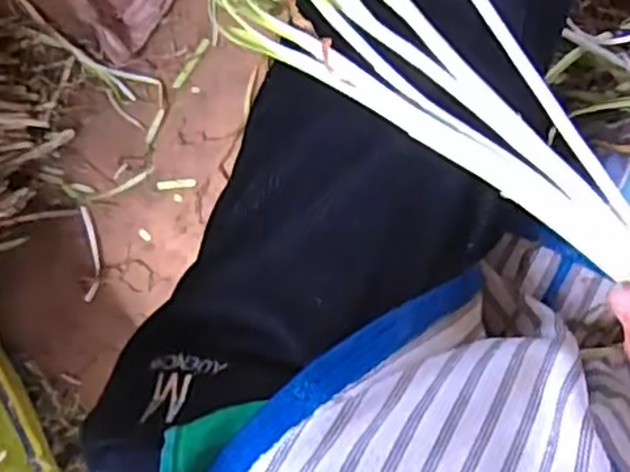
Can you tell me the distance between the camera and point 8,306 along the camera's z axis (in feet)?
2.573

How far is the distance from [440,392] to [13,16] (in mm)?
605

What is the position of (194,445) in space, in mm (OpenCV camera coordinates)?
(-49, 86, 331)

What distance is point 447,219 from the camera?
37.5cm

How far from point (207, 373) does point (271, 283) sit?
0.166 feet

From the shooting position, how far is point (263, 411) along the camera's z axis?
1.127ft

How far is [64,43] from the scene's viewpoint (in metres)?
0.758

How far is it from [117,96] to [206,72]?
0.089 metres

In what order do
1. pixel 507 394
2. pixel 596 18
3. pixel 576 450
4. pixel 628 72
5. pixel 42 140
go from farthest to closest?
pixel 42 140 → pixel 596 18 → pixel 628 72 → pixel 507 394 → pixel 576 450

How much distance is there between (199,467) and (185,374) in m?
0.053

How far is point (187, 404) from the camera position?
0.360 metres

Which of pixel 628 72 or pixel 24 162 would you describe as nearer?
pixel 628 72

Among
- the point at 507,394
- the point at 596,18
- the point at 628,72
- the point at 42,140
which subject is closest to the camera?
the point at 507,394

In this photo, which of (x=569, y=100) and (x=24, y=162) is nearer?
(x=569, y=100)

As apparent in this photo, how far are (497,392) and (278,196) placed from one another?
0.445 feet

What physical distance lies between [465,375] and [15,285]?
566mm

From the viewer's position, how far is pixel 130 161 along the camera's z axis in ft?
2.506

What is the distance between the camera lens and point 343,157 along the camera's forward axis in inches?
14.10

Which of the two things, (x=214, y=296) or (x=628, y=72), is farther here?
(x=628, y=72)

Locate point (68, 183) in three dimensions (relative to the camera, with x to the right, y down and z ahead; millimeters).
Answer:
(-239, -52, 771)

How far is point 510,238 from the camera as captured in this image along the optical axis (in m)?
0.468

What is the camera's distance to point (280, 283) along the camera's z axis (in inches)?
14.46

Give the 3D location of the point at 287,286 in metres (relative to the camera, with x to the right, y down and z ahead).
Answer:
(-0.012, 0.023, 0.365)
